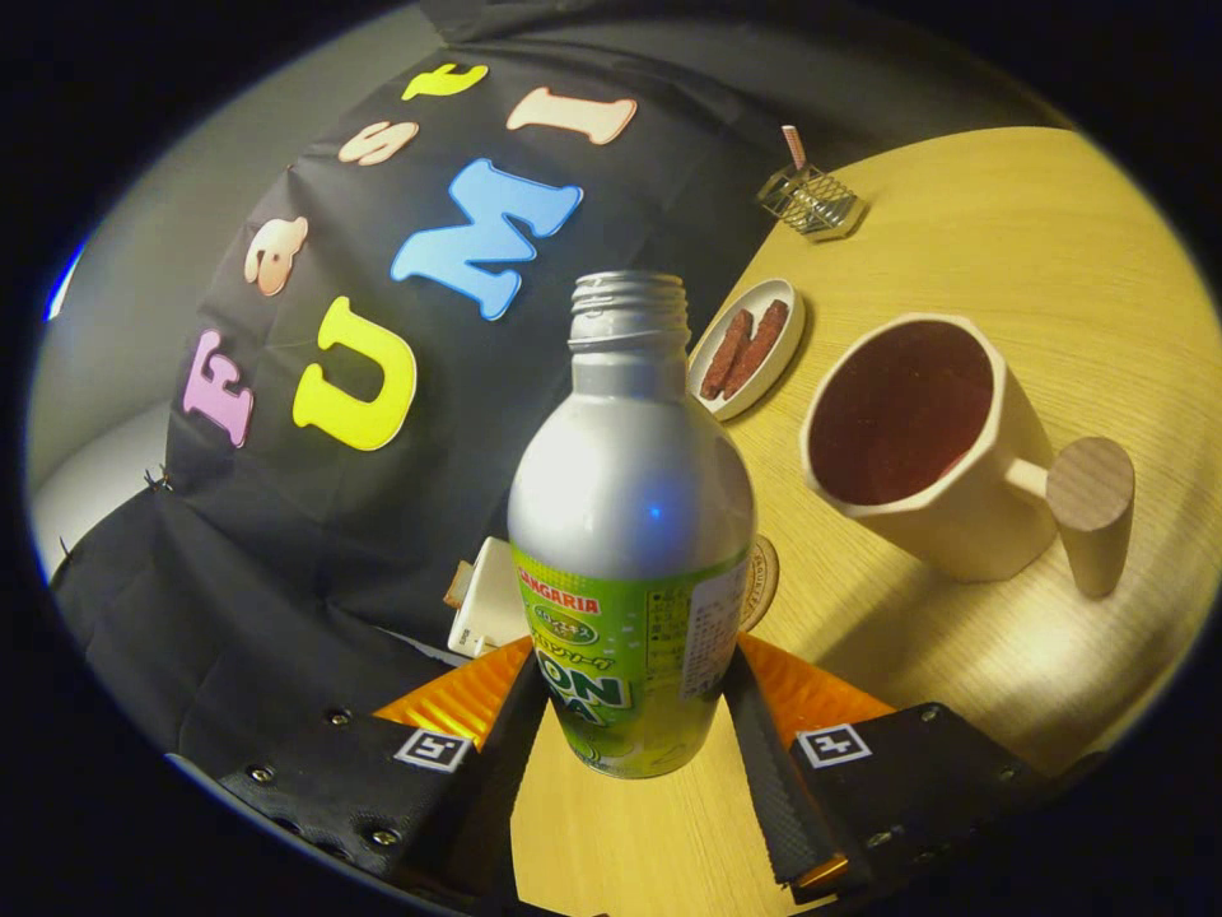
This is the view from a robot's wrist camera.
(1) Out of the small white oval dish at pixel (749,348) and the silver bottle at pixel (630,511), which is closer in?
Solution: silver bottle
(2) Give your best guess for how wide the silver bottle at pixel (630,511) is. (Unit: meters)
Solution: 0.056
